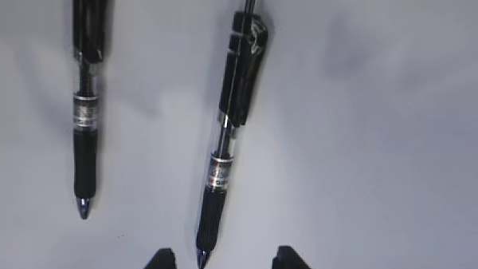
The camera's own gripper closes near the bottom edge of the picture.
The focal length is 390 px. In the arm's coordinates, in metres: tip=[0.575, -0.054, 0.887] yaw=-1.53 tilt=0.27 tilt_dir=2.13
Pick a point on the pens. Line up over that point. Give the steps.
Pens: pixel (223, 152)
Where the gripper would land: (259, 138)
Gap right in the picture: about -0.015 m
Gap up in the picture: about -0.004 m
Picture right, in the arm's axes = (cos(yaw), sin(yaw)) = (cos(-1.53), sin(-1.53)) = (0.041, -0.999)
Picture up, in the arm's axes = (-sin(yaw), cos(yaw)) = (0.999, 0.041)
Move = gap right * picture right + gap up * picture up = -0.015 * (0.041, -0.999) + (-0.004) * (0.999, 0.041) = (-0.005, 0.015) m
Goal = tip + move = (0.575, -0.054) + (-0.005, 0.015) = (0.570, -0.039) m
Length of the move = sqrt((-0.005)^2 + 0.015^2) = 0.016 m
Lined up before the move (within 0.02 m)? 0.016 < 0.02, so yes
